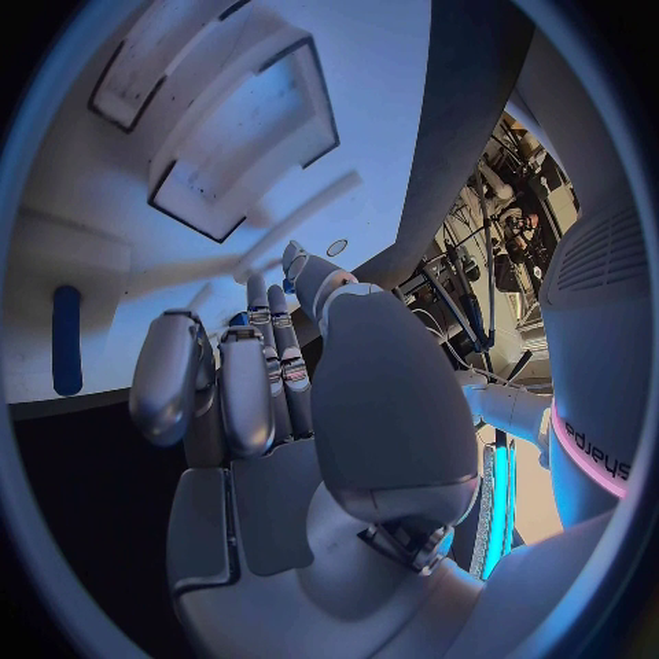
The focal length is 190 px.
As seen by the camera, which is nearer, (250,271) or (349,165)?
(349,165)

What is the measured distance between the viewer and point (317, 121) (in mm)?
63

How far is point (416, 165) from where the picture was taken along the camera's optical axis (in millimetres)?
129

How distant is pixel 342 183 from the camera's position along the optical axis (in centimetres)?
11.2

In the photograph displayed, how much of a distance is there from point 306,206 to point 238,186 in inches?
2.07

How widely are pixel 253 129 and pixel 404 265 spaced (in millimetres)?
443

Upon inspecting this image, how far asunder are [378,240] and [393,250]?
3.16 inches

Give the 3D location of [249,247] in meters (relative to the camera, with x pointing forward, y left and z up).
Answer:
(0.122, 0.054, 0.047)

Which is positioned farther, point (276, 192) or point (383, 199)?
point (383, 199)

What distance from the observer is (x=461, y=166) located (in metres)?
0.15

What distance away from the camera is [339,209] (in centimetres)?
13.3

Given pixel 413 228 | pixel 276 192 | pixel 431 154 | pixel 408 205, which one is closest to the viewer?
pixel 276 192

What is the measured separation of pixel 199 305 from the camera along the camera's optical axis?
14.0 centimetres

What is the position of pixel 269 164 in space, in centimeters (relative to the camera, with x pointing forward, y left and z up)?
(7.1, 2.5, 6.2)

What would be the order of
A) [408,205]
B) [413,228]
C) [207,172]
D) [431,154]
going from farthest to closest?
[413,228], [408,205], [431,154], [207,172]

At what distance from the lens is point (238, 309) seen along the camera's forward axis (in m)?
0.18

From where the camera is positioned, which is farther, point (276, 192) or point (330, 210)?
point (330, 210)

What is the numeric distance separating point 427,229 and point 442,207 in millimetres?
59

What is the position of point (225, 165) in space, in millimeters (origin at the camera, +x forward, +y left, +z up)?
(63, 44, 58)

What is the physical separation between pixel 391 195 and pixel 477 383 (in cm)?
45.9

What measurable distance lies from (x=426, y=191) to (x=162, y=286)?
0.27 meters

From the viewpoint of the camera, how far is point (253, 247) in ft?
0.41

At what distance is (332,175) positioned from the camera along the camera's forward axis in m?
0.10
